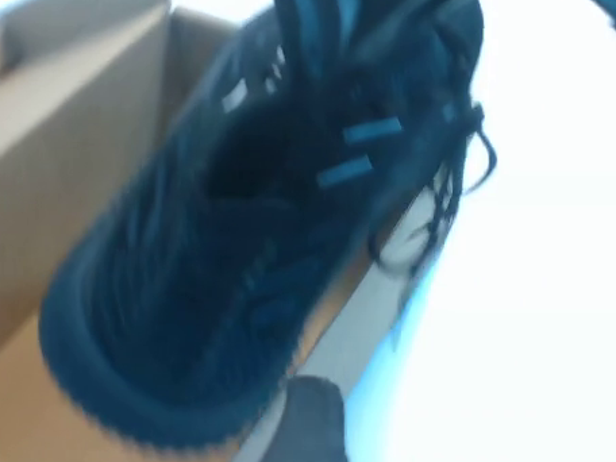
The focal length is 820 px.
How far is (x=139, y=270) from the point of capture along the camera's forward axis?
25.0cm

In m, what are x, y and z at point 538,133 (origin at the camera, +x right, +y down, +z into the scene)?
(0.172, -0.073, 0.634)

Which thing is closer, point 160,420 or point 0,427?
point 160,420

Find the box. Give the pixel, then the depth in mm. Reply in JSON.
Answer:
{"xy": [6, 201], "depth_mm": 465}

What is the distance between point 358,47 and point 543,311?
1.027 ft

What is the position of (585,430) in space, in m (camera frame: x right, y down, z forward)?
(0.156, 0.113, 0.471)

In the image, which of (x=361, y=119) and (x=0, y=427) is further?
(x=0, y=427)

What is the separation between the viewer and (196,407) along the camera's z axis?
252mm

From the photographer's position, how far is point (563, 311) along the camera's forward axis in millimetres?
525

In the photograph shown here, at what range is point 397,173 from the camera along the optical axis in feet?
0.956

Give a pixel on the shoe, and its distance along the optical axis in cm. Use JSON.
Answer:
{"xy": [222, 270], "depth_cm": 25.3}

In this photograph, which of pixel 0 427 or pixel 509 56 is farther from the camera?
pixel 509 56

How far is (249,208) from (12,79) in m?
0.428

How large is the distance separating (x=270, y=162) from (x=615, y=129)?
447 millimetres

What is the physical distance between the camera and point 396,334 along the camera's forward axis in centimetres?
51.3

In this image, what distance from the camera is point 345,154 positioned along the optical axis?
0.897 feet

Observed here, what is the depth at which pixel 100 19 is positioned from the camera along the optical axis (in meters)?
0.575

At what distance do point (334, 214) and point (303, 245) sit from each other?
0.016 metres

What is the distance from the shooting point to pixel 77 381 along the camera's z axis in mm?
242
